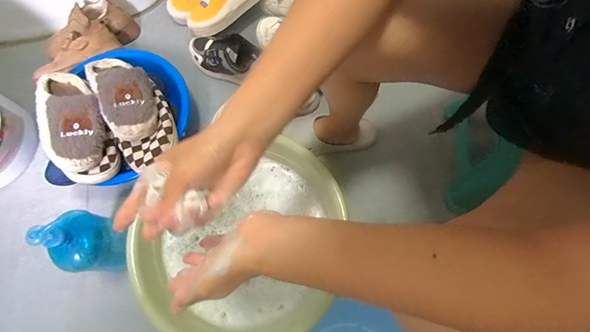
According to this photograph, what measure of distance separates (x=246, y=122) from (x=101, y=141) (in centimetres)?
50.2

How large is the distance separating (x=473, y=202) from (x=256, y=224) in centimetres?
59.8

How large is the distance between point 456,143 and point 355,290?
0.62 meters

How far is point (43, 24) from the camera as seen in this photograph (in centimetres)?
91.8

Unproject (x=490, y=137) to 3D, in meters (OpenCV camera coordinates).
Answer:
(0.447, -0.065, 0.715)

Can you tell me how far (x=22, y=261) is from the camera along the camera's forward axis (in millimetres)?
724

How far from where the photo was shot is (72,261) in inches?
22.28

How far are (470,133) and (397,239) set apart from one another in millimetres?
605

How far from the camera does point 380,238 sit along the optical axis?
24.7 centimetres

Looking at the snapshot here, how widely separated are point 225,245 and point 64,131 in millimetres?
558

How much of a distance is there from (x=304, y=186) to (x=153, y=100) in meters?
0.38

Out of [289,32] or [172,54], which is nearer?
[289,32]

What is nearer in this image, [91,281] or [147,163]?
[147,163]

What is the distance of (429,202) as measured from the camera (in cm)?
71.4

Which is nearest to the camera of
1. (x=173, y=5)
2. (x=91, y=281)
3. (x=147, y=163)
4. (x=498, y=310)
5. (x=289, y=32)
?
(x=498, y=310)

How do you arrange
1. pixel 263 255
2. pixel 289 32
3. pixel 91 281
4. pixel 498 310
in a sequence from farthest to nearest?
pixel 91 281
pixel 289 32
pixel 263 255
pixel 498 310

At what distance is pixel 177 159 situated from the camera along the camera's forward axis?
28.4cm

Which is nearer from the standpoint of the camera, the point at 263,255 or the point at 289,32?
the point at 263,255

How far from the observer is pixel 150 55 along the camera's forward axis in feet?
2.53

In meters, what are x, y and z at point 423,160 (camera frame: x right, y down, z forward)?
(0.308, -0.012, 0.749)

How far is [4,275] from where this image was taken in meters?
0.71

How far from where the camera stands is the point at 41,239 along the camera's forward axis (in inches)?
19.64

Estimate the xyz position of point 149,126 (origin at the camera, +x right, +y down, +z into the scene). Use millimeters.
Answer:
(-307, -83, 661)
